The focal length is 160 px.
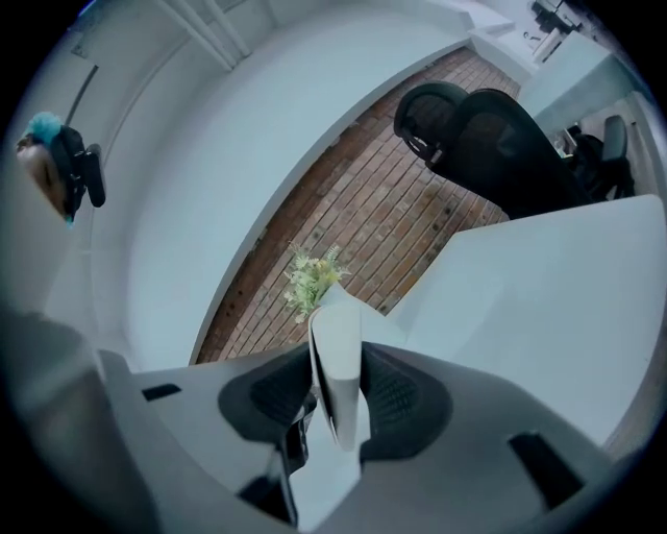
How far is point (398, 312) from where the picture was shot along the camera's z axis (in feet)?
1.699

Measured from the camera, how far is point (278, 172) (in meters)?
0.622

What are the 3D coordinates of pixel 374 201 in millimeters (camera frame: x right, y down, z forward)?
(184, -295, 695)

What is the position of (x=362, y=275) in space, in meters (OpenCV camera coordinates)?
(0.126, 0.051, 0.725)

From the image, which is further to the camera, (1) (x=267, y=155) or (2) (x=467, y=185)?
(1) (x=267, y=155)

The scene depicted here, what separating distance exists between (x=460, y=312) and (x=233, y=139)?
3.991ft

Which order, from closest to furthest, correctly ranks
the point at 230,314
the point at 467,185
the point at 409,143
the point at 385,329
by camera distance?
the point at 385,329, the point at 409,143, the point at 467,185, the point at 230,314

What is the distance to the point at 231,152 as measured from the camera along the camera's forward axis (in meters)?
0.660

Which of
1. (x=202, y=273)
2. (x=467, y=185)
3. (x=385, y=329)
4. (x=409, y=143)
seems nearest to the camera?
(x=385, y=329)

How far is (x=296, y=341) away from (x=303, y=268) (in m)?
0.619

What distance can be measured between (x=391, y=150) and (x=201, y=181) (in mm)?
1074

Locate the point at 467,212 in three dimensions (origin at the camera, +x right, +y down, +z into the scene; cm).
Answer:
(64.6, -25.7, 61.5)

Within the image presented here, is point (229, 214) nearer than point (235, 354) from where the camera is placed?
Yes

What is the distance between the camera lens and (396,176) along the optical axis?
67.0 centimetres

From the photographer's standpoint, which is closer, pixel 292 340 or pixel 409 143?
pixel 409 143

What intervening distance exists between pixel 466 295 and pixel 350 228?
54.4cm

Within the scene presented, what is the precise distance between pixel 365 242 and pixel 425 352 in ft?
1.721

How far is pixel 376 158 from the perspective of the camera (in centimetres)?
67.9

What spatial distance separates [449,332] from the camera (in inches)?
10.05

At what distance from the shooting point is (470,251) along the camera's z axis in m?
0.355

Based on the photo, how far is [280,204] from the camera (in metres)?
0.770

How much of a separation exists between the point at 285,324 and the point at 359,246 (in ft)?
1.872

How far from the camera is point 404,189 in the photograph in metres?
0.667
